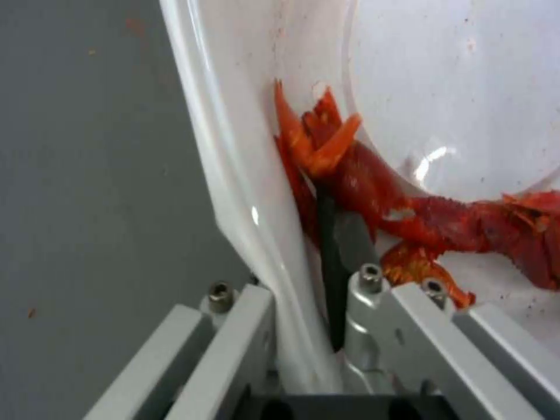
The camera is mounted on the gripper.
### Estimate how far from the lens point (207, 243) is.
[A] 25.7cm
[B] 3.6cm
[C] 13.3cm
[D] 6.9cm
C

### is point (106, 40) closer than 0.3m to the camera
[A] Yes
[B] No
A

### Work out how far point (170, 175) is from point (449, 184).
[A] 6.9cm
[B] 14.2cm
B

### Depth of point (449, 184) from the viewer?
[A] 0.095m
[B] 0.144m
B

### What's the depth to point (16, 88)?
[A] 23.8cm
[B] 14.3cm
B

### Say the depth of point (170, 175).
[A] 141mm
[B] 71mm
A

